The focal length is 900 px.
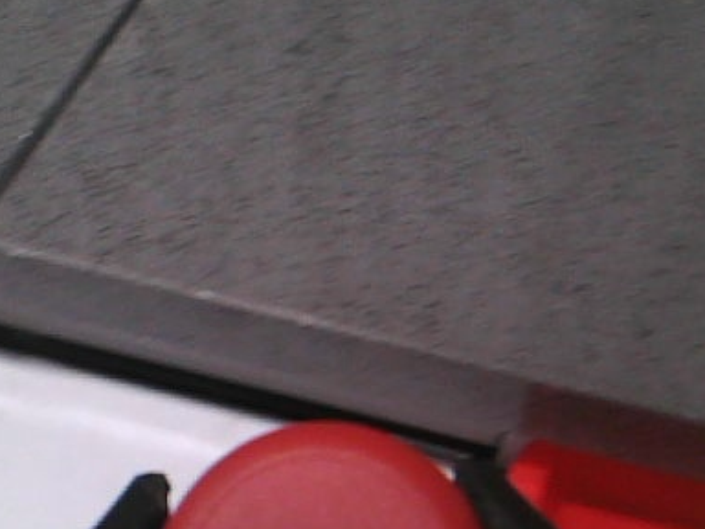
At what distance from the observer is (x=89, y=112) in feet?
1.278

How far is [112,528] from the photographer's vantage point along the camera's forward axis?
0.308 ft

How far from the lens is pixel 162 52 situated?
0.417 m

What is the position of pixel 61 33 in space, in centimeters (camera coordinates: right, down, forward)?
(-13.6, -10.8, 42.2)

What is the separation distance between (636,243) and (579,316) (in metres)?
0.045

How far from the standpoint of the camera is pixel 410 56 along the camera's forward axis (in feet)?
1.387

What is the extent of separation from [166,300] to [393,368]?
89 mm

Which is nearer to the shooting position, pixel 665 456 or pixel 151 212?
pixel 665 456

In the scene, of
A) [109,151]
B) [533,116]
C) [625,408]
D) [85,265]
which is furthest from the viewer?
[533,116]

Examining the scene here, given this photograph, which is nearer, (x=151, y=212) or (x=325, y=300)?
(x=325, y=300)

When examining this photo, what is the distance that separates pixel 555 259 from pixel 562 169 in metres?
0.049

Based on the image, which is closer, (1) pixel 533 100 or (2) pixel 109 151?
(2) pixel 109 151

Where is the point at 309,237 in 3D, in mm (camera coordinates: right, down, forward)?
(-17, -10, 352)

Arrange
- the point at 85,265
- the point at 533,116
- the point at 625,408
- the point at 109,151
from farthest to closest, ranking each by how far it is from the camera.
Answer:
the point at 533,116
the point at 109,151
the point at 85,265
the point at 625,408

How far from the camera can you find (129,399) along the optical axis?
41.0 centimetres

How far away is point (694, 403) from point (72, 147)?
260 mm

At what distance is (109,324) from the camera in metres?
0.364

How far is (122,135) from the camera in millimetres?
382

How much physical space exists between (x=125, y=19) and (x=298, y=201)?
14.5cm

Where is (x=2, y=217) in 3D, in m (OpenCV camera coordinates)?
(-0.137, -0.018, 0.350)

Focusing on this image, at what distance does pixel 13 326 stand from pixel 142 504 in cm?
34.3

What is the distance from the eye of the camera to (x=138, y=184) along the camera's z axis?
14.36 inches

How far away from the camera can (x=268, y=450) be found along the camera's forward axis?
0.096 meters
